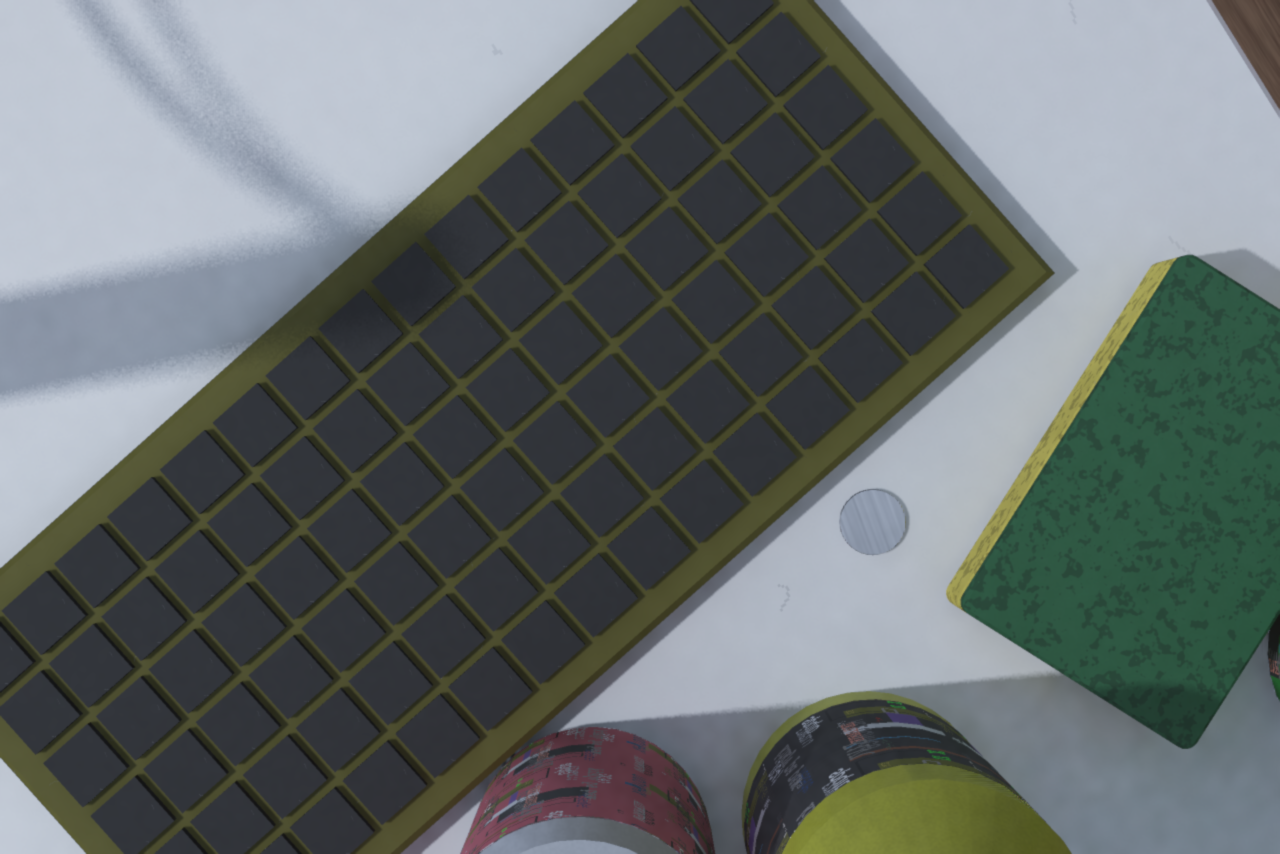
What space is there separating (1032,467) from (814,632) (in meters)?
0.075

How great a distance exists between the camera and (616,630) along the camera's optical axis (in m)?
0.513

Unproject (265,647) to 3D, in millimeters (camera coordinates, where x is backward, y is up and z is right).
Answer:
(-513, -60, -101)

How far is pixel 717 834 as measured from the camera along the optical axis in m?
0.528

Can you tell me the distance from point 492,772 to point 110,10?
23.6 centimetres

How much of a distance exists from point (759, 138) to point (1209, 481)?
0.488 ft

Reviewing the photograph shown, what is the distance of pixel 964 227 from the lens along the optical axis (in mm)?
511

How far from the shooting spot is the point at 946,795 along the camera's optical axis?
40.0 centimetres

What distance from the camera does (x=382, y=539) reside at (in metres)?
0.510

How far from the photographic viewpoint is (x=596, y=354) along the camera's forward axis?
51.2cm

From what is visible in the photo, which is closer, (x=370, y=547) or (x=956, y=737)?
(x=956, y=737)

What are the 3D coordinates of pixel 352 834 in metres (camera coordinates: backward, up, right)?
(-0.511, -0.110, -0.077)

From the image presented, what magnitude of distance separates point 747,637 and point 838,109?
0.480ft

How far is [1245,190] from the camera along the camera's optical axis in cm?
52.5

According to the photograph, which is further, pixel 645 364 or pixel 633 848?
pixel 645 364

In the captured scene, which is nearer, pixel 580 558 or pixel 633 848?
pixel 633 848

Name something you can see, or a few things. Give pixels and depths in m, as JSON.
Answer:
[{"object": "coin", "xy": [872, 522], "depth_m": 0.524}, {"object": "keyboard", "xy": [498, 443], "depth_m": 0.512}]

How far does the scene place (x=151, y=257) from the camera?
1.724 ft
